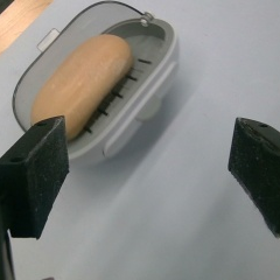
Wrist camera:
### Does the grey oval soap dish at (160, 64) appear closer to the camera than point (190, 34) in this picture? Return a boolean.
true

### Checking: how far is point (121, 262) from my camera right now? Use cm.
19.2 centimetres

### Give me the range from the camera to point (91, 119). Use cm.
18.4 centimetres

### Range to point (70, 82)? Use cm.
17.5 centimetres

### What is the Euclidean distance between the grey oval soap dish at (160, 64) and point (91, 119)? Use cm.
6.3 centimetres

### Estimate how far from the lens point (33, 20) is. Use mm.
277 millimetres

